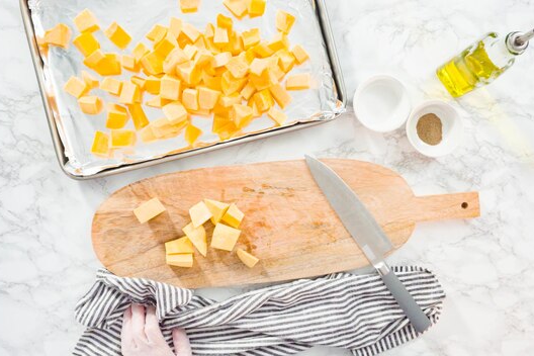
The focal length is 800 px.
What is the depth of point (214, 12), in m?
1.20
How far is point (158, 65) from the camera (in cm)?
116.3
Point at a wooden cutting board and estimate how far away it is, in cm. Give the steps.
Pixel: (265, 226)
Opposite edges: (92, 238), (477, 201)
Apparent span = sqrt((477 - 92)**2 + (238 - 201)**2) = 387 px
Physical span ~ 57.8 cm
Depth = focal length * physical span / apparent span = 800 * 57.8 / 387 = 119.5 cm
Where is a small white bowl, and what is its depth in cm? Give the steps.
Pixel: (446, 129)
Opposite edges: (409, 118), (460, 138)
Apparent span = sqrt((460 - 409)**2 + (138 - 118)**2) = 55 px
Physical span ~ 8.3 cm
Depth = focal length * physical span / apparent span = 800 * 8.3 / 55 = 120.7 cm
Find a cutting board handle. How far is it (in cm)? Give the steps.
Pixel: (447, 206)
Opposite edges: (417, 209), (477, 204)
Apparent span = sqrt((477 - 417)**2 + (209 - 204)**2) = 60 px
Physical span ~ 9.2 cm
Depth = focal length * physical span / apparent span = 800 * 9.2 / 60 = 122.7 cm
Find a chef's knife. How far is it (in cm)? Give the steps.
Pixel: (366, 237)
Opposite edges: (307, 156), (425, 330)
Apparent span = sqrt((425 - 307)**2 + (330 - 156)**2) = 210 px
Physical span ~ 31.2 cm
Depth = focal length * physical span / apparent span = 800 * 31.2 / 210 = 118.9 cm
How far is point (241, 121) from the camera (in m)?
1.16
